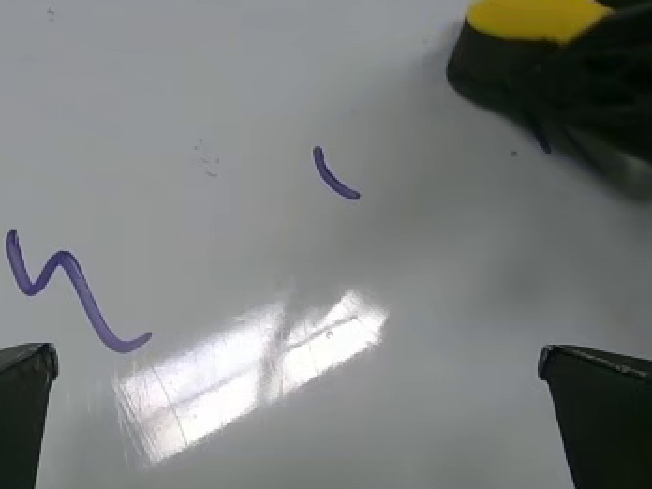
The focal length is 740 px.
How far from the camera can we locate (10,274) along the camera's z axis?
0.480ft

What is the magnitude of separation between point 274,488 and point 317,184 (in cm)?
7.6

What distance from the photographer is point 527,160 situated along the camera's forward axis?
0.214m

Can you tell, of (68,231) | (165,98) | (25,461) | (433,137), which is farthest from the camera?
(433,137)

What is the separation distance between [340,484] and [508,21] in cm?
12.6

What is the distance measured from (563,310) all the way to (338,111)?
0.078 metres

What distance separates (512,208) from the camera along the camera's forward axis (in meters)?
0.205

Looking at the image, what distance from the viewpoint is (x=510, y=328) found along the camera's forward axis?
186 millimetres

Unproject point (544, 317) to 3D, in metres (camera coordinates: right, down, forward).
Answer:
(0.055, 0.019, 0.192)

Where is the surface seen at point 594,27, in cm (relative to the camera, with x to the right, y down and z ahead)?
(6.2, -5.0, 18.3)

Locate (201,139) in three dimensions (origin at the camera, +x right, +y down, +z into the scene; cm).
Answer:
(-3.0, -2.5, 17.8)

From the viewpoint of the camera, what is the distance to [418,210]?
0.193 metres

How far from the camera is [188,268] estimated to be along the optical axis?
0.162m

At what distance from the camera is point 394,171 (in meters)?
0.196

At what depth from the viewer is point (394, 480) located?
15.8 cm

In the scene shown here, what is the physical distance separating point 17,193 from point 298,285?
0.216ft

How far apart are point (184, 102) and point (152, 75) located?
1.0cm

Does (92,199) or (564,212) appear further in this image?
(564,212)

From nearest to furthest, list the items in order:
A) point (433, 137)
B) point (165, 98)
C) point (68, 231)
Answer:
point (68, 231) < point (165, 98) < point (433, 137)

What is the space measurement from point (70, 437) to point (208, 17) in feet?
0.380

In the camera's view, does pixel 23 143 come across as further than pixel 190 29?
No

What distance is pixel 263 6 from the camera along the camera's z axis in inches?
8.06
